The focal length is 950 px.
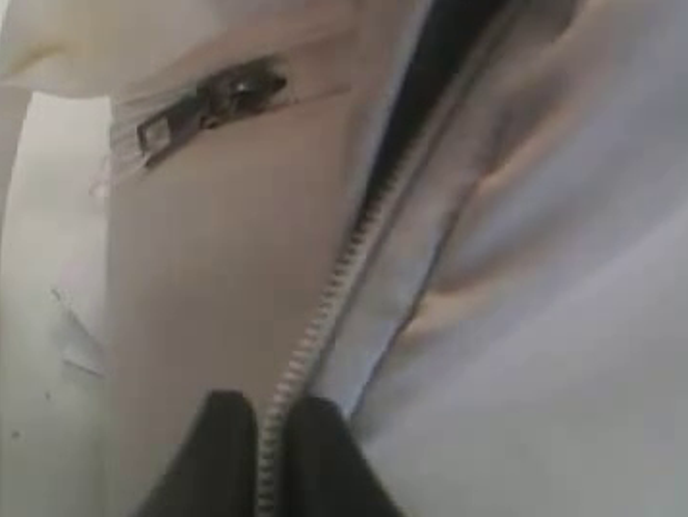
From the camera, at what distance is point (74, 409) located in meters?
0.269

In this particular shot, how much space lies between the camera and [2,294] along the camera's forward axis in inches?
10.68

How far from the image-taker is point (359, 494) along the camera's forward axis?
0.094 metres

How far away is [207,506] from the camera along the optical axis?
8.9cm

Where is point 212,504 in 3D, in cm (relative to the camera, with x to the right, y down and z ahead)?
(-1.2, 2.3, 9.0)

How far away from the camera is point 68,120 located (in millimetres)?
276

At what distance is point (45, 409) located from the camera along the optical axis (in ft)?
0.879

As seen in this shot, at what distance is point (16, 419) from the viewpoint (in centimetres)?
26.7

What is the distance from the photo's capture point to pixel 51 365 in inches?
10.62

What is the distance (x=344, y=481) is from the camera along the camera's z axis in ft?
0.315

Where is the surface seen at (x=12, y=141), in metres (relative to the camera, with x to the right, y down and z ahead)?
(-0.098, -0.034, 0.274)
